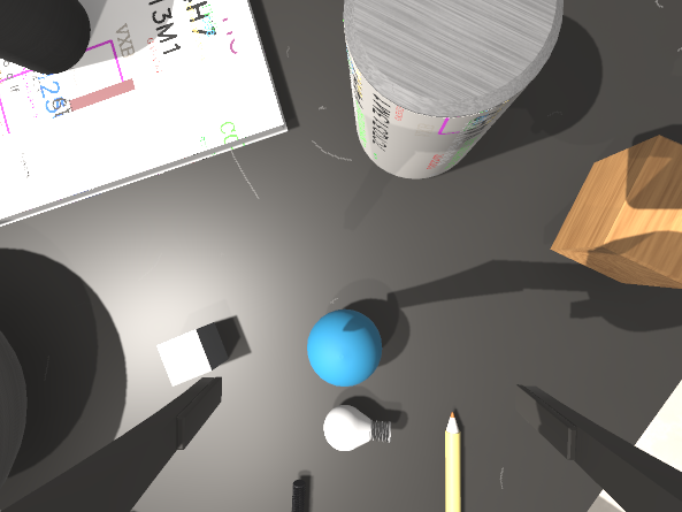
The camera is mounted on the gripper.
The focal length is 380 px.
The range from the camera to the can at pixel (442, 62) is 0.125m.
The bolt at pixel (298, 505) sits 0.230m from the camera.
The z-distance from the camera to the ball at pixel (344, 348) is 0.195m.
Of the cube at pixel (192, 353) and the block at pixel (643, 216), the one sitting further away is the cube.
